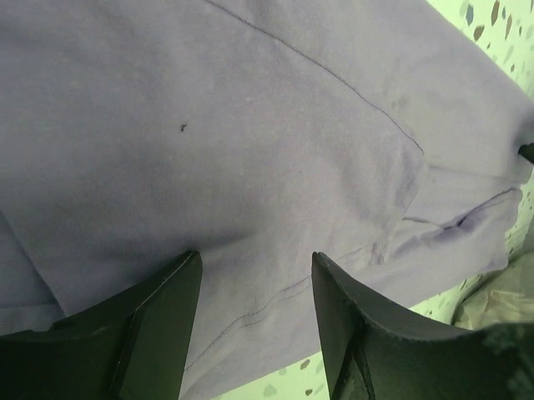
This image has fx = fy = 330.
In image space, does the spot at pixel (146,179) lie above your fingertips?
Yes.
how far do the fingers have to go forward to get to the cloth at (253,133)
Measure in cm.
Roughly 4.5 cm ahead of the tips.
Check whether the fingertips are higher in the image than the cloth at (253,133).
No.
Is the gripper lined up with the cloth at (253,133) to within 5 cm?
Yes
